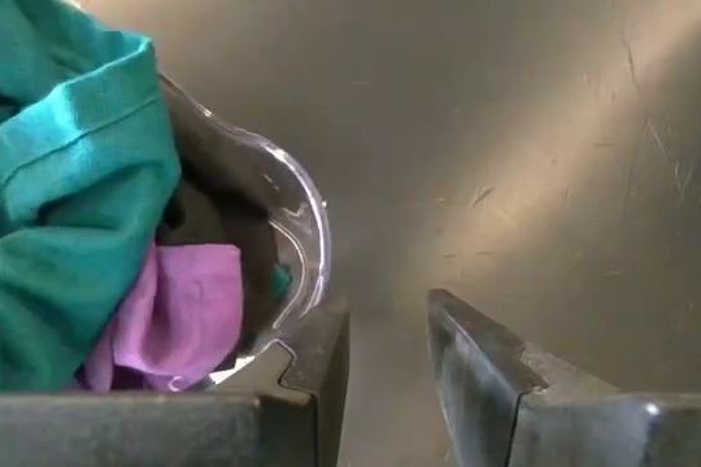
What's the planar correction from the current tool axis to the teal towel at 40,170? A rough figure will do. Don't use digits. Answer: Nine centimetres left, three centimetres up
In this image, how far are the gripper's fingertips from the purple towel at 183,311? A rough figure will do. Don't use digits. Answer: Seven centimetres
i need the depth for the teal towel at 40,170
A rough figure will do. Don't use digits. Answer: Eleven centimetres
